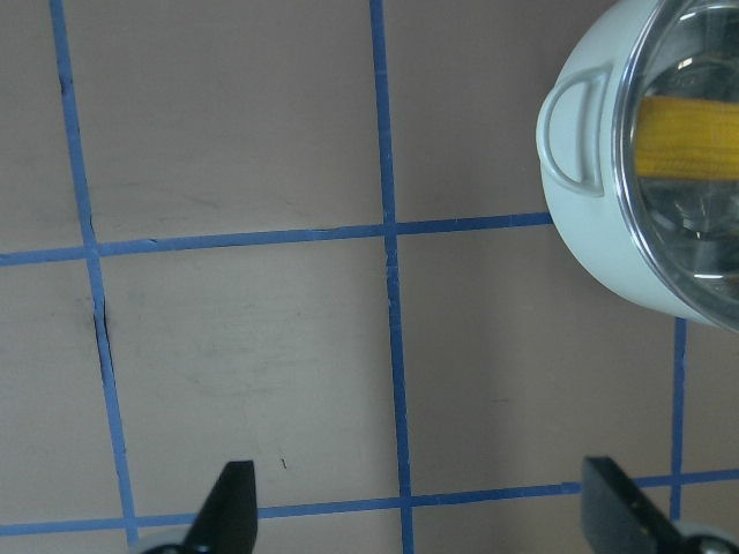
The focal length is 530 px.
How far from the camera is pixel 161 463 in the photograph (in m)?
0.455

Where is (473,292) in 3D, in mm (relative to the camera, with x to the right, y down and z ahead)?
(82, 14, 440)

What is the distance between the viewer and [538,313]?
0.444 meters

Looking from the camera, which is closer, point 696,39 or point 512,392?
point 696,39

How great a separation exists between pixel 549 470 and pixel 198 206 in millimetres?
372

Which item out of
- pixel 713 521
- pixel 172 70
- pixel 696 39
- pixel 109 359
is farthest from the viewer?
pixel 713 521

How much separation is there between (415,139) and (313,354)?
7.63 inches

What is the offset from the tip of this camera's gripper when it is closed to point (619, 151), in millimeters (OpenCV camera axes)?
(123, -127, 134)

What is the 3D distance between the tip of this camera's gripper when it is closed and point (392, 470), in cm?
32.1

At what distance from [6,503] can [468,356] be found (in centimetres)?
41.7

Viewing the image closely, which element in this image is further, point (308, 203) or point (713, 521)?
point (713, 521)

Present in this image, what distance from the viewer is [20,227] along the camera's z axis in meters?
0.423

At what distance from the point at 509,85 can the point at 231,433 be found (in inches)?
14.32

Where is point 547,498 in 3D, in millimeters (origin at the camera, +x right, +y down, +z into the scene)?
(153, 196, 470)

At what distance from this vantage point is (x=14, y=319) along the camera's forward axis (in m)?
0.434

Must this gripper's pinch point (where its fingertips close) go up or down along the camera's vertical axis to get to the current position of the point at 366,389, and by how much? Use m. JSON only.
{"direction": "down", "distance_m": 0.037}

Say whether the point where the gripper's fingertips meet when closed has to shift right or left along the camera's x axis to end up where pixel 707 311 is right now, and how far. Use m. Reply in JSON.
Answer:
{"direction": "right", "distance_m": 0.185}

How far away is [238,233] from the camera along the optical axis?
42.8 cm

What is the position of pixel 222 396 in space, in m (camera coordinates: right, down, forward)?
(-0.128, 0.101, 0.448)

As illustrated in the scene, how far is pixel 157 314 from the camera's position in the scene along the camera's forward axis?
0.436m

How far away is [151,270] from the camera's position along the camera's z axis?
1.412 feet

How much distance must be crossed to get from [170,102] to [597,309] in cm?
38.1

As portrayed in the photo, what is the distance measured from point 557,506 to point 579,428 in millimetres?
74

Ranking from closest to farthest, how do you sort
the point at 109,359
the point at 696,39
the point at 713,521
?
the point at 696,39
the point at 109,359
the point at 713,521

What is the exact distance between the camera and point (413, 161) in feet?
1.388

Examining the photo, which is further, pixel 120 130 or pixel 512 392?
pixel 512 392

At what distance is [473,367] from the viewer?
17.72 inches
